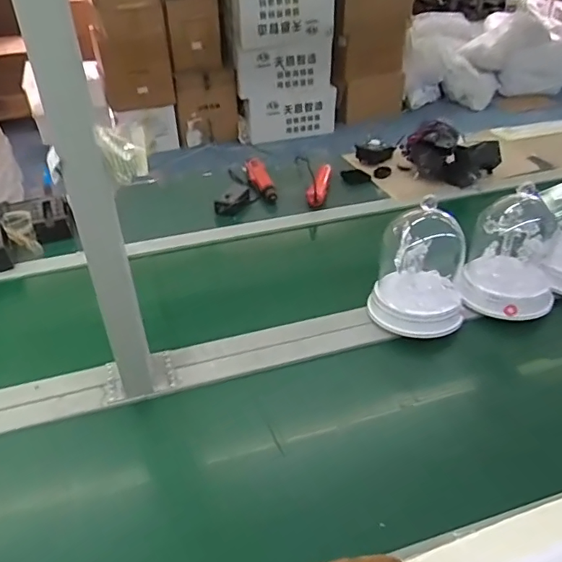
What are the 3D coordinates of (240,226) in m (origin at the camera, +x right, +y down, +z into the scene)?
(-0.086, -0.117, 1.057)

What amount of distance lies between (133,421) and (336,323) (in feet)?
1.189

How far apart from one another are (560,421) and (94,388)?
4.059 ft

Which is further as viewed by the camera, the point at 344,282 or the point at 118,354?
the point at 344,282

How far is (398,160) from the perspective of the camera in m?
1.321

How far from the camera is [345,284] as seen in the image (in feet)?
4.153

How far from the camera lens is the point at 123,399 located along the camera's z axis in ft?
2.353

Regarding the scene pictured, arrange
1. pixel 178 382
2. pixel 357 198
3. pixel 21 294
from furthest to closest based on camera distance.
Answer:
1. pixel 357 198
2. pixel 21 294
3. pixel 178 382

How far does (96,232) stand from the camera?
0.556 meters

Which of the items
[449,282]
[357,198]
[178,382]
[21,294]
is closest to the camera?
[178,382]

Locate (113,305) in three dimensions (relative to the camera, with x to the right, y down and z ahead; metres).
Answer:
(-0.206, 0.031, 0.607)

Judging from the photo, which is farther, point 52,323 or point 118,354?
point 52,323

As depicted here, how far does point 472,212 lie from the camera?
1.281m

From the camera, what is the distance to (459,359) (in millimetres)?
919

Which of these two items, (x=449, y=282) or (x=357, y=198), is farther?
(x=357, y=198)

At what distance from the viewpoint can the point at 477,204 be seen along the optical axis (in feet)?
4.180

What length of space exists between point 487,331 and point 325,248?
46.2 centimetres

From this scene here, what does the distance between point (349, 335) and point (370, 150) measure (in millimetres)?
646

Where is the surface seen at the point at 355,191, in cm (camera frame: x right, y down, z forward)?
(19.0, -22.7, 126.8)

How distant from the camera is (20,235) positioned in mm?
1053

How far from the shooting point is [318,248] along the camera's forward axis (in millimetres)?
1245

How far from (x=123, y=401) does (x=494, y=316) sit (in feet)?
1.999

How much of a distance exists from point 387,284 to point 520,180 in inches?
25.77
